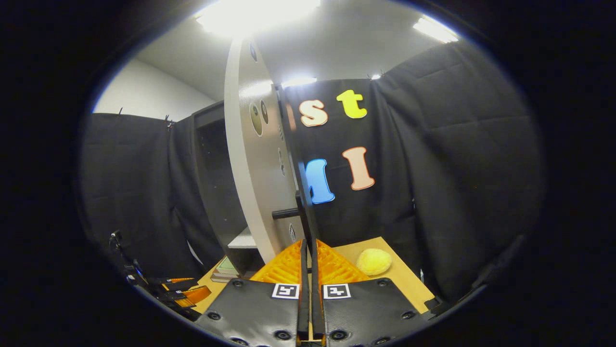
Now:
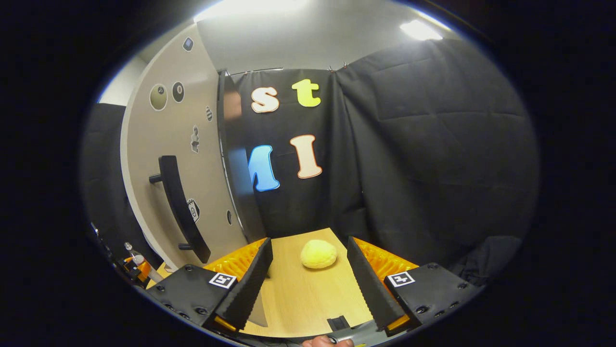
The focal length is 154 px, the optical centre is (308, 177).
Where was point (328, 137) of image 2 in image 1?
[378, 148]
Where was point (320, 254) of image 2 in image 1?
[377, 262]
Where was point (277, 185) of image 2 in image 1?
[332, 197]
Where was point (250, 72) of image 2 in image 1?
[293, 85]
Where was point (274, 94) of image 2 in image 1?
[321, 107]
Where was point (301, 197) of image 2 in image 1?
[355, 208]
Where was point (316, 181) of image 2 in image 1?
[368, 192]
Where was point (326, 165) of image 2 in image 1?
[378, 176]
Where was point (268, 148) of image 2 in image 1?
[323, 162]
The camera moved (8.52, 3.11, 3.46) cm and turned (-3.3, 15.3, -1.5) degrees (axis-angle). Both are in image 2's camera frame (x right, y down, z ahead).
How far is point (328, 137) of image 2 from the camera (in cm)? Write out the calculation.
Match in image 1: (378, 148)
Lens distortion: too large to triangulate
Depth by eye ≈ 99.3 cm
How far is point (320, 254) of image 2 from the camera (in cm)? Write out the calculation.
Match in image 1: (377, 262)
Lens distortion: too large to triangulate
Depth by eye ≈ 59.3 cm
